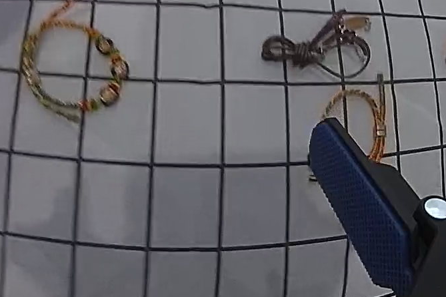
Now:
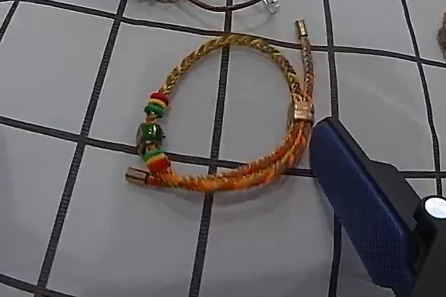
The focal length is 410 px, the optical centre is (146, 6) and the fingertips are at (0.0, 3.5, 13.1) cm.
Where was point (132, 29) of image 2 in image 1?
[294, 90]
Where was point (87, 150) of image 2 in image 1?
[290, 169]
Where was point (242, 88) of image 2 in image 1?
[354, 118]
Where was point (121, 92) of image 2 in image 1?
[299, 133]
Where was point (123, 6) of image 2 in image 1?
[286, 75]
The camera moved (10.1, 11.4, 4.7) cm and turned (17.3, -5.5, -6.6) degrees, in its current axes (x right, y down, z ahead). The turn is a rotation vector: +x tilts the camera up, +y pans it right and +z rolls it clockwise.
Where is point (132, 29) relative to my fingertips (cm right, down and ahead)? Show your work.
In image 1: (294, 90)
Lens distortion: noticeable, but triangulation still works here
With the camera's turn undone = (294, 90) rotated by (-17.3, 5.5, 6.6) degrees = (343, 262)
Parallax in y = 262 - 29 = 233 px
Pixels from centre = 262 - 6 = 256 px
Depth = (focal length * move down - pixels from centre * move ahead) / parallax = (410 * 11.4 - 256 * 4.7) / 233 = (4674 - 1203.2) / 233 = 3470.8 / 233 = 14.9 cm
Right of the camera = (x - centre x) * depth / focal length = (132 - 146) * 14.9 / 410 = -0.5 cm
Down from the camera = (y - centre y) * depth / focal length = (29 - 6) * 14.9 / 410 = 0.8 cm
Offset = (right, down, depth) - fingertips = (-0.5, 0.8, 14.9) - (0.0, 3.5, 13.1) = (-0.5, -2.7, 1.8) cm
Between the fingers? no
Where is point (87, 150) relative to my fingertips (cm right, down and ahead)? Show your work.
In image 1: (290, 169)
Lens distortion: too large to triangulate
Depth ≈ 11.1 cm
Right of the camera ≈ -1.7 cm
Down from the camera ≈ 4.1 cm
Offset = (right, down, depth) - fingertips = (-1.7, 4.1, 11.1) - (0.0, 3.5, 13.1) = (-1.7, 0.6, -2.0) cm
Between the fingers? yes
